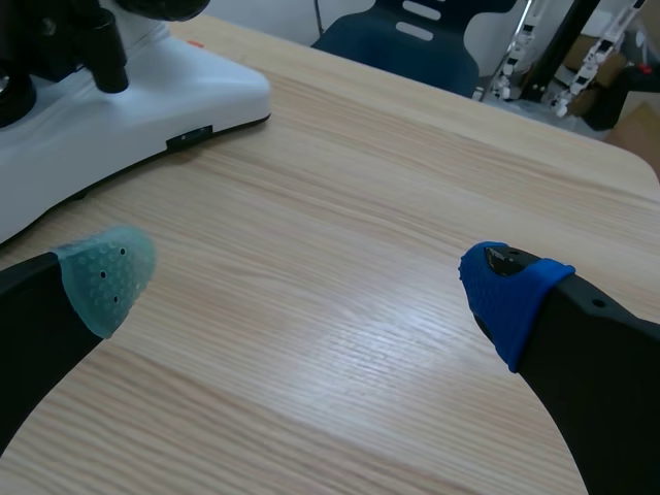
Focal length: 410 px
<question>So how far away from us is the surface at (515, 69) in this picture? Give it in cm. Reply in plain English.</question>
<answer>In camera coordinates, the surface at (515, 69) has a depth of 156.5 cm.</answer>
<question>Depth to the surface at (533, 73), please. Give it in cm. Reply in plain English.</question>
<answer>Along the camera's viewing axis, the surface at (533, 73) is 156.9 cm out.</answer>
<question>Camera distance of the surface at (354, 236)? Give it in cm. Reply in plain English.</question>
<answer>Along the camera's viewing axis, the surface at (354, 236) is 33.3 cm out.</answer>
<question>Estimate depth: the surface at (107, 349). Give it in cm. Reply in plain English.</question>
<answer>Relative to the camera, the surface at (107, 349) sits at a depth of 25.3 cm.</answer>
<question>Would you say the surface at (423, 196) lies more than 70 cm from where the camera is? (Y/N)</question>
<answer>N</answer>
